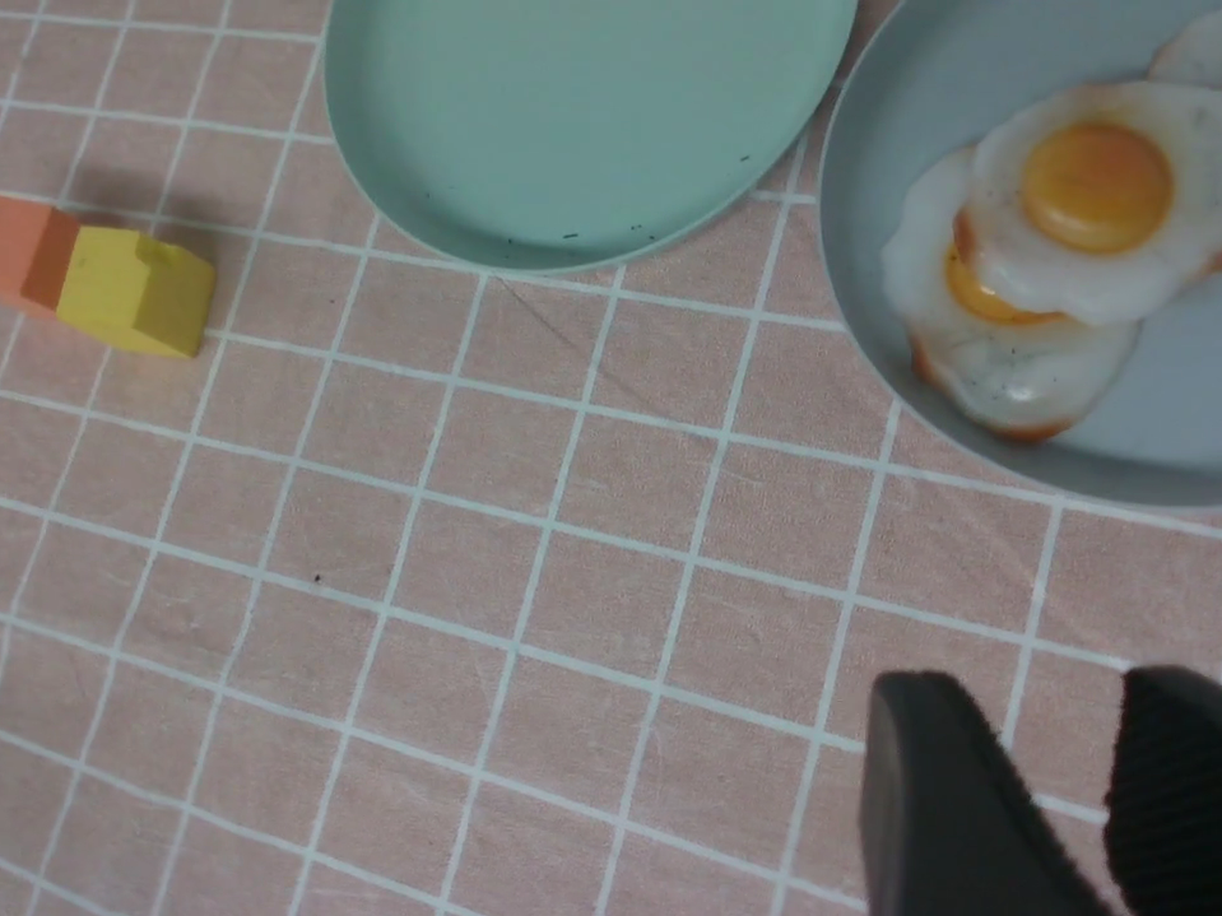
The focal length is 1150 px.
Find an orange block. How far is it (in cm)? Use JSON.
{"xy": [19, 246], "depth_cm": 42.1}
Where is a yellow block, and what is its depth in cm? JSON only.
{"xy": [138, 284], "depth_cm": 40.1}
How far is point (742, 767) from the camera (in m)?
0.332
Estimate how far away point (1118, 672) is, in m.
0.305
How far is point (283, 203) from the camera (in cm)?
43.0
